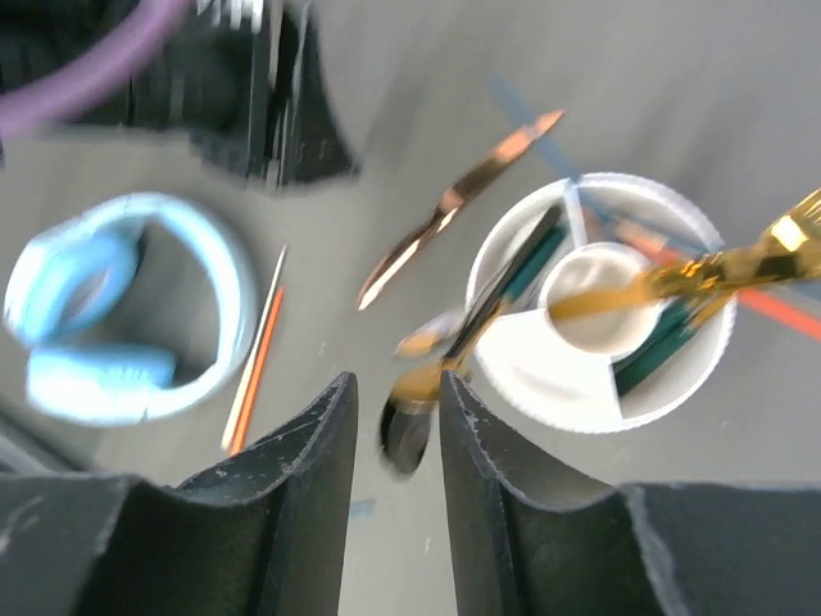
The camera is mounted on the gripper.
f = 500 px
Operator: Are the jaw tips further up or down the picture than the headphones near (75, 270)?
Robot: down
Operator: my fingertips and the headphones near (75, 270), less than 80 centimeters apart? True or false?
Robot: true
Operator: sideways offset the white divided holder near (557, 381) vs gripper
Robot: 9.4 centimeters right
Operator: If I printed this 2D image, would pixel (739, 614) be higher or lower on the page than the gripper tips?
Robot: lower
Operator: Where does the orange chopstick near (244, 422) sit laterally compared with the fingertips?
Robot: 14.7 centimeters left
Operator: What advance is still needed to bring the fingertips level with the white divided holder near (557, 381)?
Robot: ~8.4 centimeters
